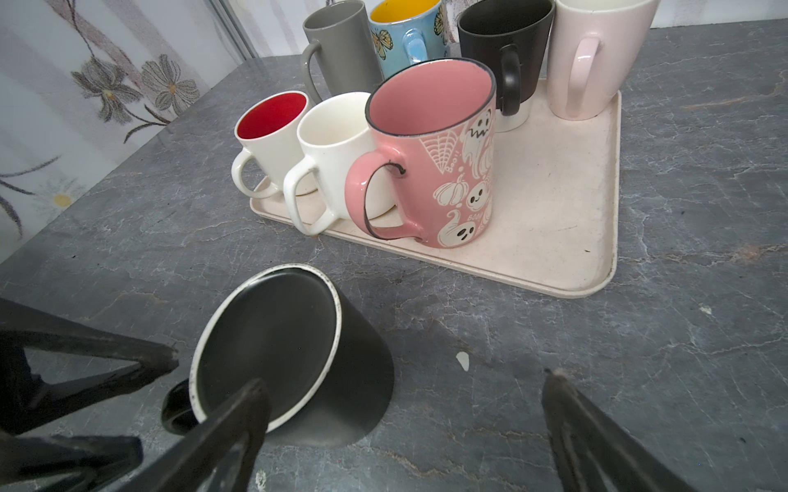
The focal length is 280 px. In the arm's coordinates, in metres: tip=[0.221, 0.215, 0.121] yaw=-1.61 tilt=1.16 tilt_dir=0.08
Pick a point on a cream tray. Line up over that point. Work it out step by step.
Cream tray: pixel (554, 212)
Spot straight below the gripper: (447, 432)
Error right in the image ≈ 0.111 m
Error up in the image ≈ 0.149 m
Image right, in the arm's axes = (cos(yaw), sin(yaw)) = (cos(-1.61), sin(-1.61)) = (-0.039, -0.999)
Image up, in the arm's axes = (-sin(yaw), cos(yaw)) = (0.999, -0.039)
Move = error right × image right + error up × image up = 0.111 × (-0.039, -0.999) + 0.149 × (0.999, -0.039) = (0.145, -0.117) m
Target = tip + move = (0.221, 0.215) + (0.145, -0.117) = (0.366, 0.098) m
Length of the move = √(0.145² + (-0.117)²) = 0.186 m
Lined up to begin with (within 0.02 m)? 0.186 ≥ 0.02, so no
